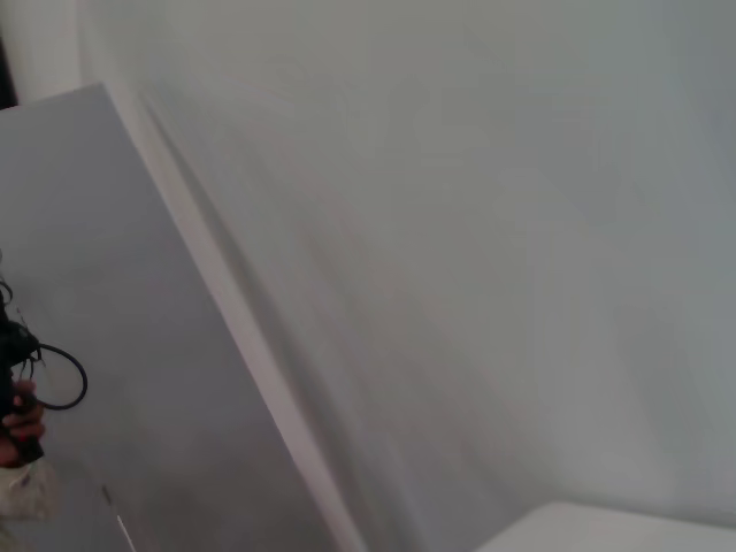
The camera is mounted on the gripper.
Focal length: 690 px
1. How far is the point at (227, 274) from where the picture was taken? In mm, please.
~1282 mm
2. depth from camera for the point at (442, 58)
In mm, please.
~578 mm
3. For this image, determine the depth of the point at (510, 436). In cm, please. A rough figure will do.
~75 cm
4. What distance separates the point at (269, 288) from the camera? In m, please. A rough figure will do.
~1.15 m
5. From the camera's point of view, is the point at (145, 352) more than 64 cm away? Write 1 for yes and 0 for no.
1
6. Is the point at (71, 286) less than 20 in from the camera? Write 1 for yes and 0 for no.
0
